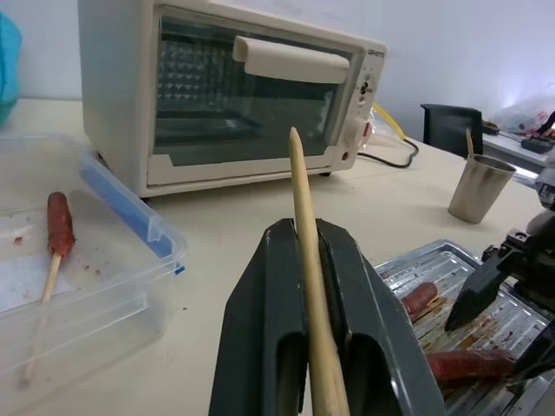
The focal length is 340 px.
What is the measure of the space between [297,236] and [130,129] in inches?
10.95

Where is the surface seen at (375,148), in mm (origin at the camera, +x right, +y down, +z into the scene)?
(217, -134, 738)

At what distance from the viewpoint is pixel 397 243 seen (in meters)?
0.38

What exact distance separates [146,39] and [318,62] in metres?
0.16

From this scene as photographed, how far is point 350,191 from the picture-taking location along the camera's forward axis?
501mm

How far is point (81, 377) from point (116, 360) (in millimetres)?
19

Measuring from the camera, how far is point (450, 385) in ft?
0.74

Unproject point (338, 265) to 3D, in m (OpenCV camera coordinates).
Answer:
(0.013, 0.012, 0.071)

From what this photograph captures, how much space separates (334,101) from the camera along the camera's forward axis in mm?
431

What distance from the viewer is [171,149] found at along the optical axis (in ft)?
1.07

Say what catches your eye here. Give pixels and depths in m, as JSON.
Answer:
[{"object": "wooden skewer", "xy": [305, 252], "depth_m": 0.077}]

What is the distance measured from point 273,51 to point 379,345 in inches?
11.78

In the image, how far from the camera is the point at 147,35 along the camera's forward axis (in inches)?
10.49

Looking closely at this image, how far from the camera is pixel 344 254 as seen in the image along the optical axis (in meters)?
0.07

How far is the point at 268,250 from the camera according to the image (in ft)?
0.24

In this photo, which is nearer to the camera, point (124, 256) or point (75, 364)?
point (75, 364)

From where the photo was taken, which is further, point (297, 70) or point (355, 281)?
point (297, 70)

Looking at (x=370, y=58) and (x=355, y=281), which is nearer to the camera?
(x=355, y=281)
